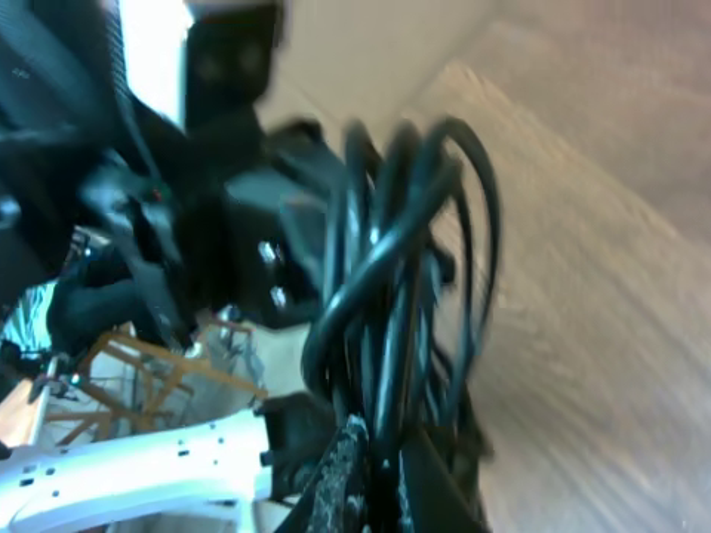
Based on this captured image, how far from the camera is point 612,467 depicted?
37.8 cm

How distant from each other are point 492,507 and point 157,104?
432mm

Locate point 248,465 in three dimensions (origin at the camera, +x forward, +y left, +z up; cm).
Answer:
(39.8, 8.6, -16.2)

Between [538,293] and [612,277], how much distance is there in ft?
0.252

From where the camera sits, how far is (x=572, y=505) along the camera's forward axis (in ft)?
1.264

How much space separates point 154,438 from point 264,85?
340 millimetres

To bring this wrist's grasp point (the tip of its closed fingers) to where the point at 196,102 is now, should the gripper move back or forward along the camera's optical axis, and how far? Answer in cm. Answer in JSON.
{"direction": "forward", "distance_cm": 5.3}

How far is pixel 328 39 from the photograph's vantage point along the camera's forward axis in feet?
2.536

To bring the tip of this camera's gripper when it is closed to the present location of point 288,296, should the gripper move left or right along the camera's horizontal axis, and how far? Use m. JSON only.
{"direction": "left", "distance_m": 0.032}

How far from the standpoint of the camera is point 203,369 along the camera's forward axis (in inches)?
83.23

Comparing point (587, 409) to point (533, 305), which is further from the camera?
point (533, 305)

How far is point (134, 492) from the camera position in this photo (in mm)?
381

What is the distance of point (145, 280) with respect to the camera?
0.568ft

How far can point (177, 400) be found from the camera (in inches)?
98.21

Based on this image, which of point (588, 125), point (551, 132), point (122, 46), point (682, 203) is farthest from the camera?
point (551, 132)

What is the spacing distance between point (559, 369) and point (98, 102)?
1.384 feet

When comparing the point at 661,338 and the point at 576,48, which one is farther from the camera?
the point at 576,48

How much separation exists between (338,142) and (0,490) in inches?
27.19

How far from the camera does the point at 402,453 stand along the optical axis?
0.074 m

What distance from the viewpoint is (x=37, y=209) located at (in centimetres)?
21.4

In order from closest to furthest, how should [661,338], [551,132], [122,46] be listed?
[122,46] < [661,338] < [551,132]

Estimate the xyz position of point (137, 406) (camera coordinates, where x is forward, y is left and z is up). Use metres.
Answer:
(2.340, 1.018, -0.657)

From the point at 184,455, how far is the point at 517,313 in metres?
0.345

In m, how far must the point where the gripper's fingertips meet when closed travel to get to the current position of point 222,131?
0.123

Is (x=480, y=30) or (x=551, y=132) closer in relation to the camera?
(x=551, y=132)

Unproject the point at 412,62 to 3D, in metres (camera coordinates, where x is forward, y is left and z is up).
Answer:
(0.826, -0.100, 0.354)

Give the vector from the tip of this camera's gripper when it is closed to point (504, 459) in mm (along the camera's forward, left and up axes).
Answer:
(349, -133, -148)
